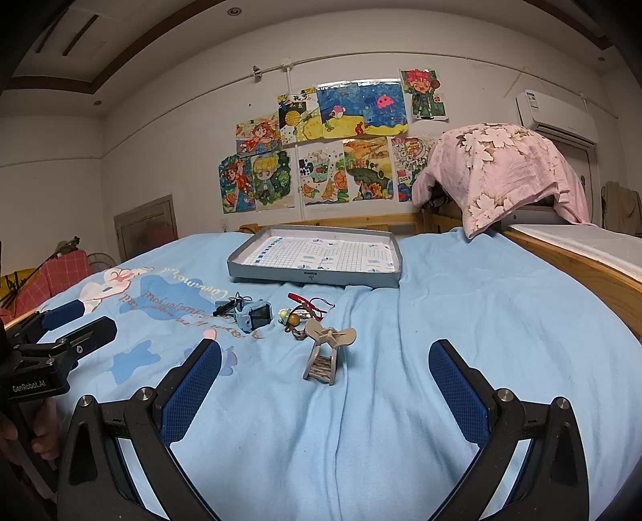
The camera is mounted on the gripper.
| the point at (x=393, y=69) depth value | 105.9 centimeters |
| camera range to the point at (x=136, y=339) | 25.5 centimeters |
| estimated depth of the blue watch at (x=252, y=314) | 33.8 centimeters |
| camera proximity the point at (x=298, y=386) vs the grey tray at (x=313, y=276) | The point at (x=298, y=386) |
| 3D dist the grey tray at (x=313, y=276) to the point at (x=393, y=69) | 142.0 centimeters |
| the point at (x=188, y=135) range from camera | 139.8 centimeters |
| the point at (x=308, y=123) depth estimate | 125.8 centimeters |
